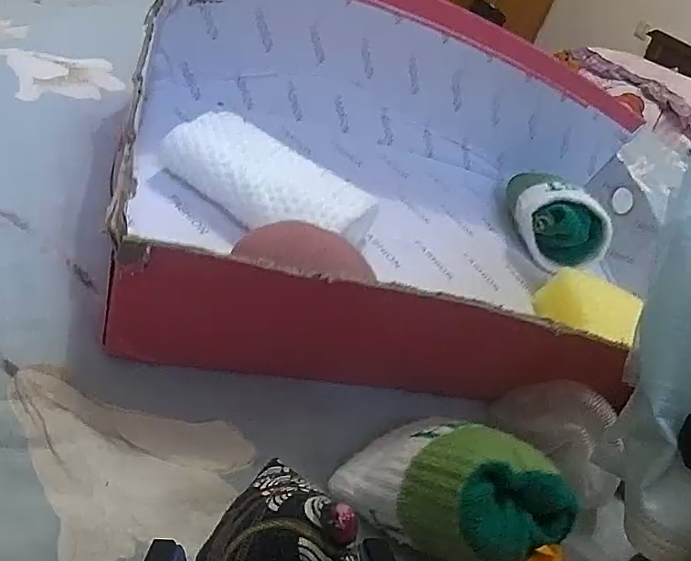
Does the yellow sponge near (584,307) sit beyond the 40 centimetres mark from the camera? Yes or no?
No.
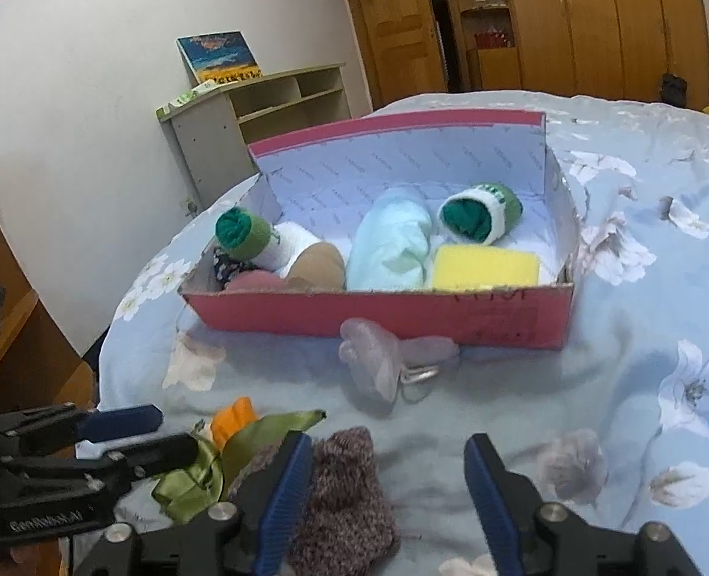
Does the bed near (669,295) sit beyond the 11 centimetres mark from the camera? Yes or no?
Yes.
